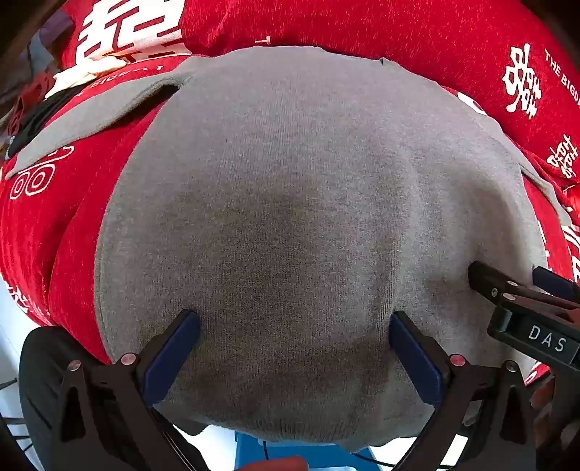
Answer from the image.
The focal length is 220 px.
Operator: From this vantage point, how far off is the spot at pixel (435,206) (cm)?
Robot: 12.8 cm
Operator: Find a grey knit garment and give the pixel.
Robot: (290,180)
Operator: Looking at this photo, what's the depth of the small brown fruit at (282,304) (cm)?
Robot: I can't see the small brown fruit here.
